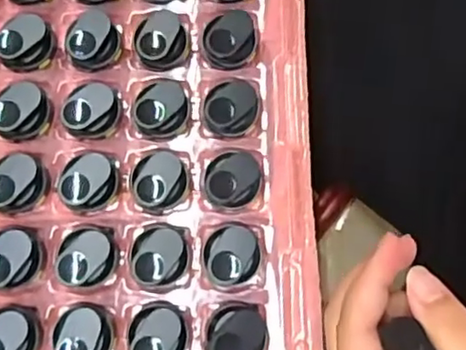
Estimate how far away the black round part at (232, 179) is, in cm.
29.3
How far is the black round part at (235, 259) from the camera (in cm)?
28.5
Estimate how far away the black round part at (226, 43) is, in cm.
30.9
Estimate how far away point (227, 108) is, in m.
0.29
